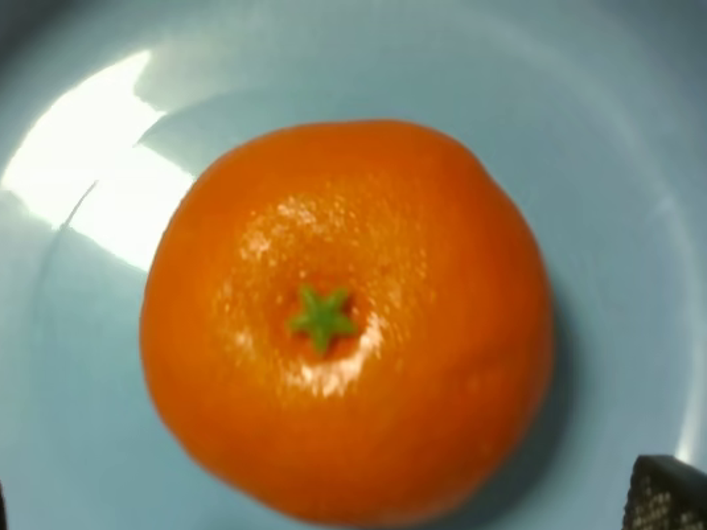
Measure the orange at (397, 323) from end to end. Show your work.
True span ≈ 7.2 cm
Edge pixels: (140, 323), (551, 323)
Apparent span = 551 - 140 = 411 px
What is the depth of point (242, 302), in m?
0.130
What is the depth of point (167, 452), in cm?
18.2
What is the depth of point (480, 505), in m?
0.171
